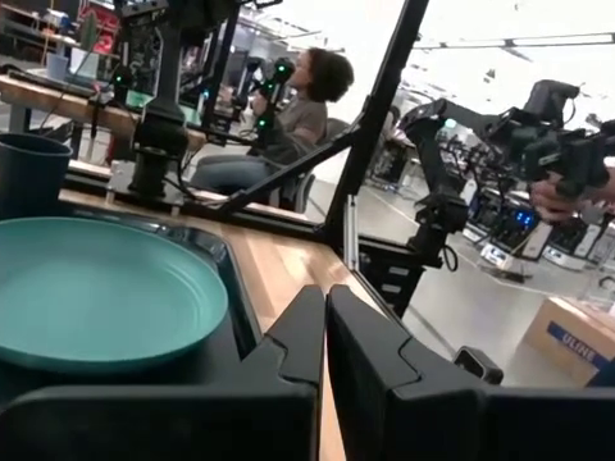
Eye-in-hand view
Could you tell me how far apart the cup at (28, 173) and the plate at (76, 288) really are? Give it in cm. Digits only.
15.2
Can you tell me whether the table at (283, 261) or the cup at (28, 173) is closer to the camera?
cup
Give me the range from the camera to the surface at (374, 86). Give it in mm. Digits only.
749
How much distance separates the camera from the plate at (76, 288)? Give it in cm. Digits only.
39.3
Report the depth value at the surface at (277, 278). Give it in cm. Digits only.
60.4
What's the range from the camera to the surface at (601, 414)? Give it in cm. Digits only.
3.6
